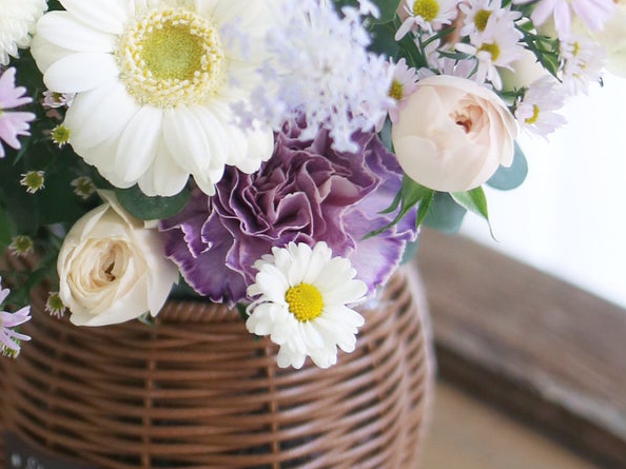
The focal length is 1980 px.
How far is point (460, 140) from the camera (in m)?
0.535
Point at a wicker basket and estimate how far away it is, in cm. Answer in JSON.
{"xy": [195, 385], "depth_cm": 61.2}
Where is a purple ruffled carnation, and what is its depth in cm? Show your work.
Location: (293, 215)
Opposite edges: (164, 246), (398, 189)
Apparent span = √((398 - 164)² + (246 - 189)²) = 241 px
Physical span ≈ 6.9 cm
Distance = focal length × physical span / apparent span = 1980 × 6.9 / 241 = 56.7 cm
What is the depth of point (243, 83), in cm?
54.4
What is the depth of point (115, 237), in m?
0.567
